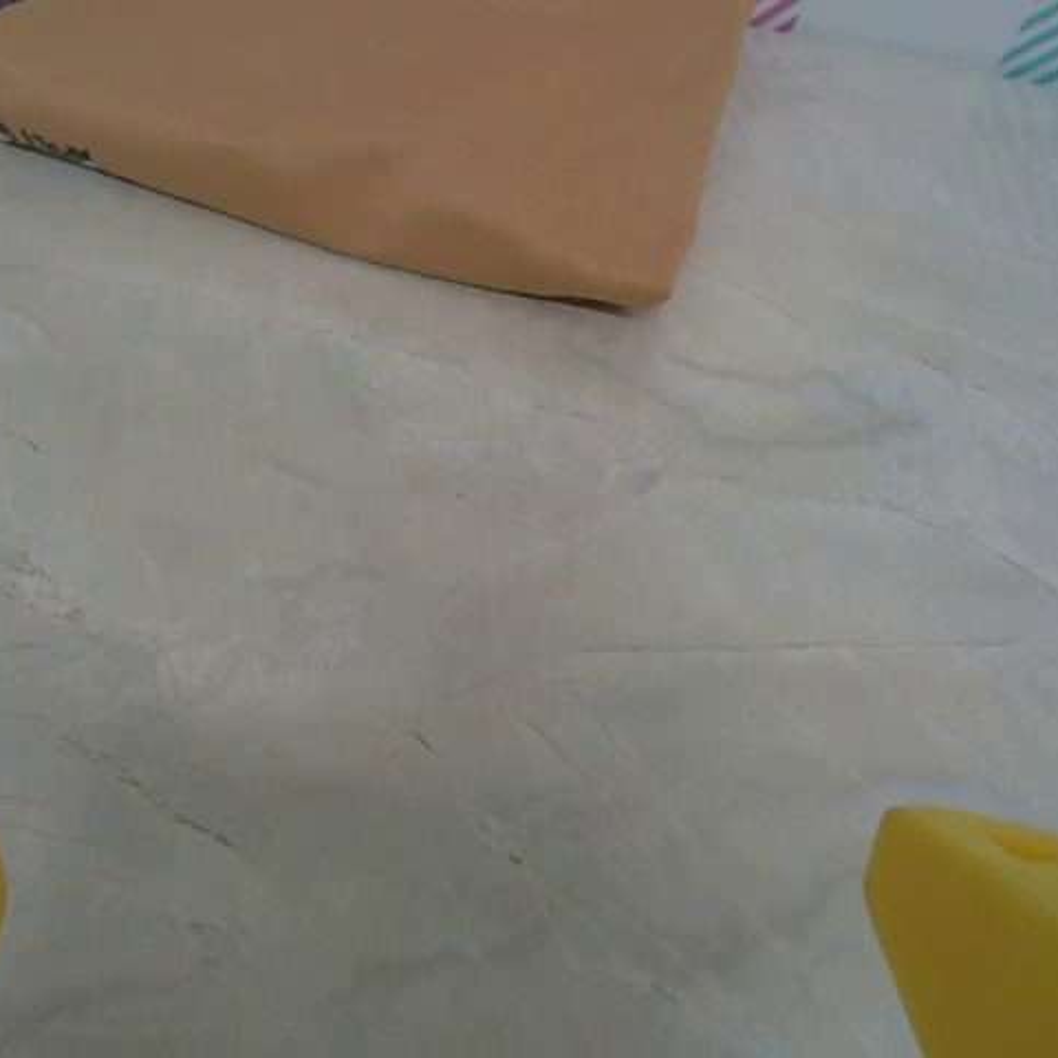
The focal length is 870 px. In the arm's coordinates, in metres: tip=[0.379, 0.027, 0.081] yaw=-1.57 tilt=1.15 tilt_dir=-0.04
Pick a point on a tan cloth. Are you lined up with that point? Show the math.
Tan cloth: at (510, 144)
Going straight down, the gripper lands at: (392, 991)
Error right in the image ~ 0.028 m
Error up in the image ~ 0.223 m
Image right, in the arm's axes = (cos(yaw), sin(yaw)) = (cos(-1.57), sin(-1.57)) = (0.001, -1.000)
Image up, in the arm's axes = (-sin(yaw), cos(yaw)) = (1.000, 0.001)
Move = error right * image right + error up * image up = 0.028 * (0.001, -1.000) + 0.223 * (1.000, 0.001) = (0.223, -0.028) m
Goal = tip + move = (0.379, 0.027) + (0.223, -0.028) = (0.602, -0.001) m
Distance to move = sqrt(0.223**2 + (-0.028)**2) = 0.225 m
Lined up (within 0.02 m)? 0.225 >= 0.02, so no
